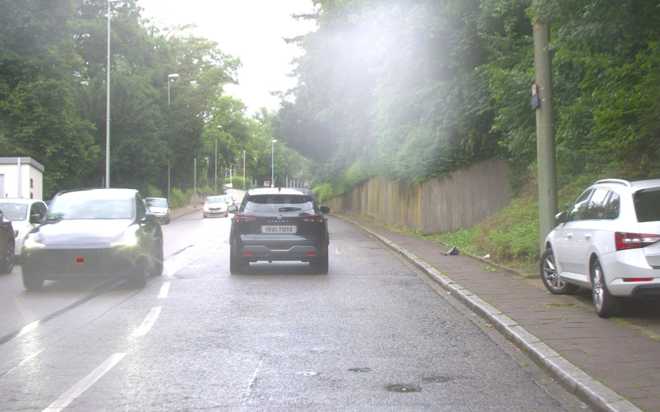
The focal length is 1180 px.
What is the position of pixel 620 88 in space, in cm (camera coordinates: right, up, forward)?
(542, 218, 2207)

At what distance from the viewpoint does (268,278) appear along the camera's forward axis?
20.8 meters

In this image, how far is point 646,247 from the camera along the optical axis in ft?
39.2

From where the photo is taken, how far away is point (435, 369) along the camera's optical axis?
10.3 metres

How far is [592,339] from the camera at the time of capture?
38.1ft

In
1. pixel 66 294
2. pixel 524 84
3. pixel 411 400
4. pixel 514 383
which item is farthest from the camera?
pixel 524 84

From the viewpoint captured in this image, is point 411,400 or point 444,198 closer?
point 411,400

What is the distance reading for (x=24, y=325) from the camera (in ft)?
45.7

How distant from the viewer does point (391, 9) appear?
39.9 meters

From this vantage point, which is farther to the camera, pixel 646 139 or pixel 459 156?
pixel 459 156

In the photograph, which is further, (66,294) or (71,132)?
(71,132)

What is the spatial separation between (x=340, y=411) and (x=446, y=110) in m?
25.9

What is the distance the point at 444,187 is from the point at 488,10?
6548 mm

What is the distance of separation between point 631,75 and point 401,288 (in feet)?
17.8

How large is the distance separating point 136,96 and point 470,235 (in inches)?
1532

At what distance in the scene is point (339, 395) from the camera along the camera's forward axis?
29.6 feet

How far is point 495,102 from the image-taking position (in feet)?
106

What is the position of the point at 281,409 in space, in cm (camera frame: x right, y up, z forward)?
(-35, -145, 847)

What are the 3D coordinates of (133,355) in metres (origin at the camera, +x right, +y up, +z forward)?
(-1.85, -1.40, 11.13)

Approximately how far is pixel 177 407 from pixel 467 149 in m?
30.3

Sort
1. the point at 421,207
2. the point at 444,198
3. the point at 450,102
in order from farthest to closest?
the point at 421,207 → the point at 444,198 → the point at 450,102

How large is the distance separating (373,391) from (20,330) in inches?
227

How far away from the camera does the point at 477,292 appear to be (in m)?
17.0
